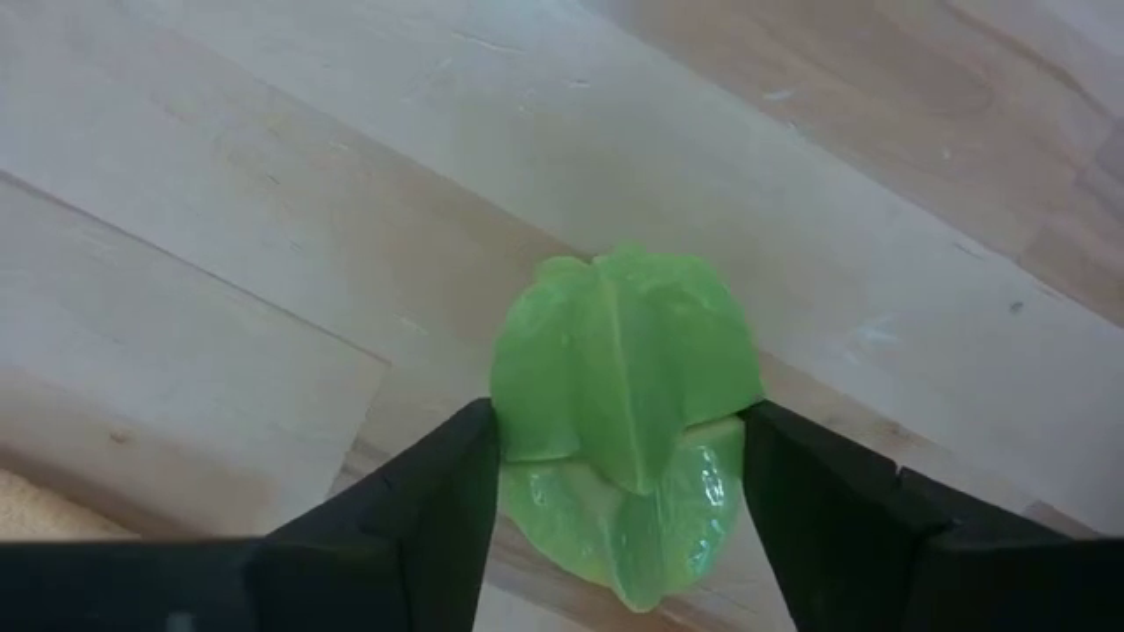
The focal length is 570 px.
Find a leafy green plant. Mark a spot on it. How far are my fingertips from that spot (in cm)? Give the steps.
Where the fingertips would meet: at (620, 415), depth ≈ 10.9 cm
Leafy green plant: at (626, 374), depth ≈ 10.3 cm
Ahead = object depth − fingertip depth = 10.3 − 10.9 = -0.6 cm
Right of the fingertips ≈ 0.1 cm
Down from the fingertips ≈ -0.8 cm
Distance = √(ahead² + right² + down²) = √((-0.6)² + 0.1² + (-0.8)²) = 1.0 cm
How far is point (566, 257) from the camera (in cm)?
12.6
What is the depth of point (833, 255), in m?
0.126
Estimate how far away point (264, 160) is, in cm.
12.1
